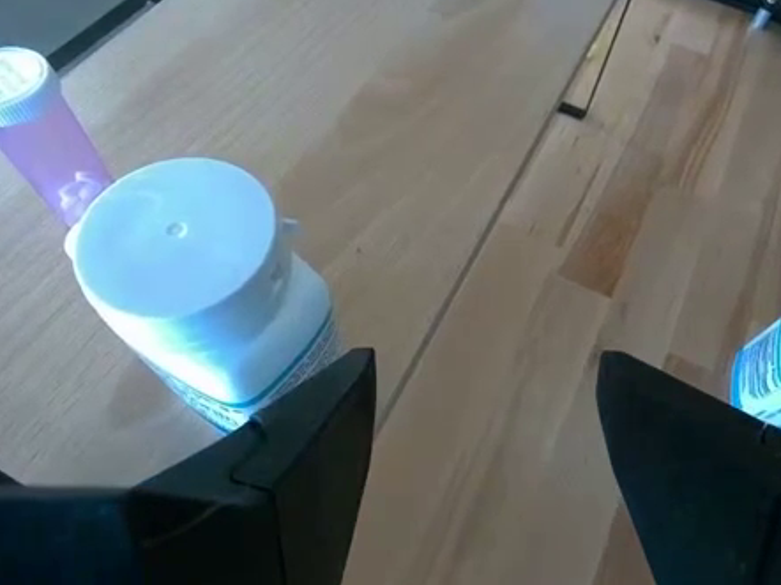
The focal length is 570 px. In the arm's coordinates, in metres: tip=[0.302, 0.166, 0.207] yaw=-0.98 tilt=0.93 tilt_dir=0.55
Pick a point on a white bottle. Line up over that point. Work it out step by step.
White bottle: at (195, 292)
Where the gripper would land: (444, 550)
Error right in the image: about -0.057 m
Error up in the image: about 0.012 m
Image right, in the arm's axes = (cos(yaw), sin(yaw)) = (cos(-0.98), sin(-0.98)) = (0.557, -0.830)
Image up, in the arm's axes = (-sin(yaw), cos(yaw)) = (0.830, 0.557)
Move = error right * image right + error up * image up = -0.057 * (0.557, -0.830) + 0.012 * (0.830, 0.557) = (-0.022, 0.054) m
Target = tip + move = (0.302, 0.166) + (-0.022, 0.054) = (0.280, 0.220) m
Length of the move = sqrt((-0.022)^2 + 0.054^2) = 0.058 m
Lined up to begin with (within 0.02 m)? 0.058 >= 0.02, so no
